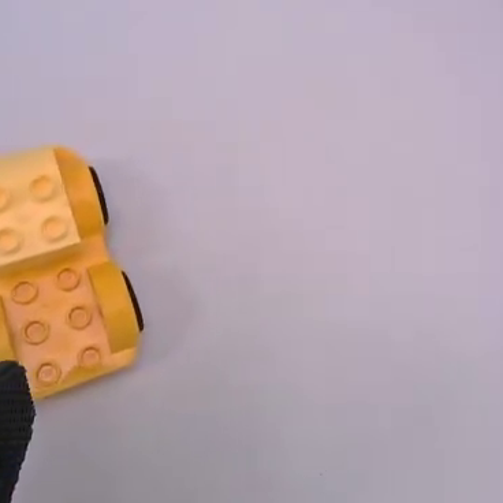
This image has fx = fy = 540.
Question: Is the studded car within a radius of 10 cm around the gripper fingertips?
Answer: No

